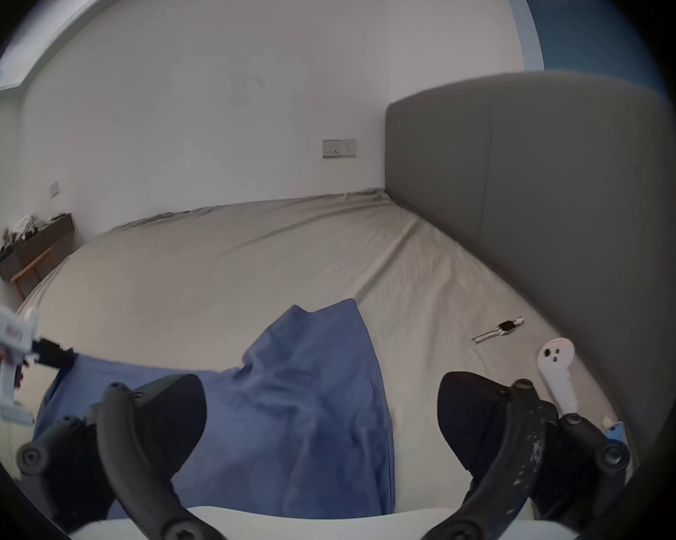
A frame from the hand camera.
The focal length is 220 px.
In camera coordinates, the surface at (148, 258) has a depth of 57.2 cm.
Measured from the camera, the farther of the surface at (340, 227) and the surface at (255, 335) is the surface at (340, 227).
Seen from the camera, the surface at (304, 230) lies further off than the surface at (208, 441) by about 53.1 cm.
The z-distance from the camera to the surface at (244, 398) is 23.4 cm.
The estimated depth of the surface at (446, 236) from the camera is 65.8 cm.
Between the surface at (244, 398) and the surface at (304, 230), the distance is 55.8 cm.
